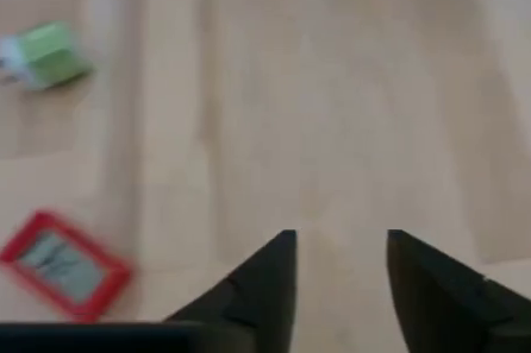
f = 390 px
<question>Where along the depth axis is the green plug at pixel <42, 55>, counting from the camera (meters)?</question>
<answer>0.229 meters</answer>
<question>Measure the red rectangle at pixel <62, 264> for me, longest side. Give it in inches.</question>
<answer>2.5 inches</answer>
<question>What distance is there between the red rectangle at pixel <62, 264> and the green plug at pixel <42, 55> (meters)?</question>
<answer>0.126 meters</answer>
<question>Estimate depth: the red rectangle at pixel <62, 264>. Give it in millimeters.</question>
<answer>202 millimeters</answer>
